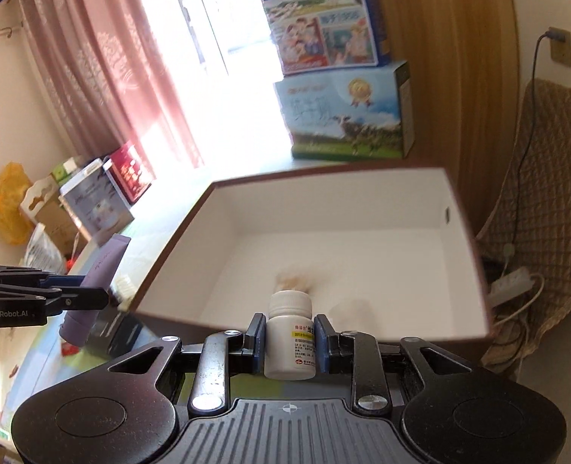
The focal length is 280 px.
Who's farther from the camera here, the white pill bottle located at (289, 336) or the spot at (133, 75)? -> The spot at (133, 75).
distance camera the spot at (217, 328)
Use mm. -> Maybe 210 millimetres.
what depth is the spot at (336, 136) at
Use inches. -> That's 22.0 inches.
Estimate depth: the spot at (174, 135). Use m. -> The spot at (174, 135) sits about 1.543 metres away.
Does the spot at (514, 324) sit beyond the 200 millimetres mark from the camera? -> yes
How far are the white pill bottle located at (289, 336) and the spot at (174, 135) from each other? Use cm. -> roughly 170.0 centimetres
